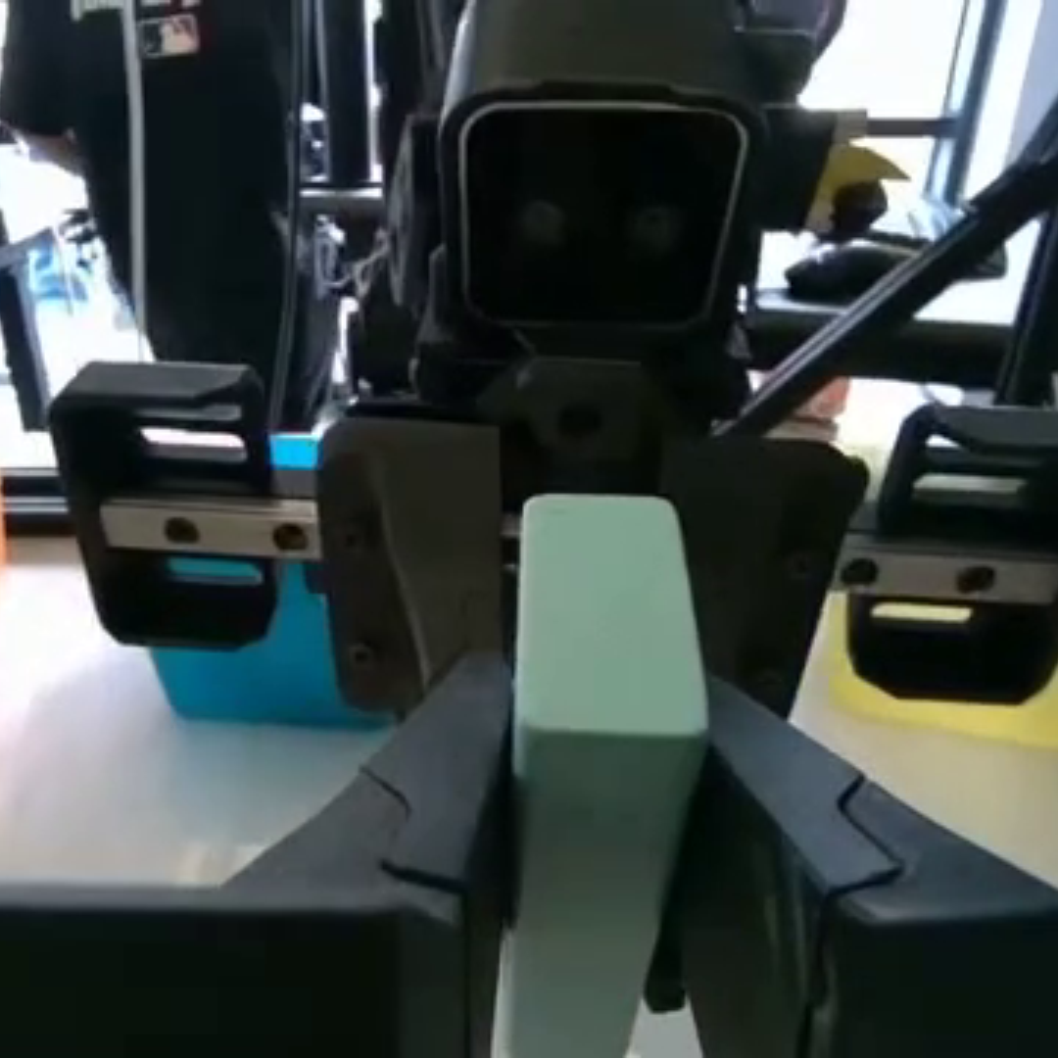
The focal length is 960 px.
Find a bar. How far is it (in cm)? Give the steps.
Position in the image: (606, 636)
Edges: (511, 774), (693, 781)
Size in pixels = √((693 - 511)² + (781 - 774)²) = 182 px
Physical size ≈ 1.5 cm
Depth = focal length × physical size / size in pixels = 960 × 1.5 / 182 = 7.9 cm
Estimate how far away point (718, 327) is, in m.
0.162
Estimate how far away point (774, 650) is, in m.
0.156
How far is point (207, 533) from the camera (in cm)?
17.5
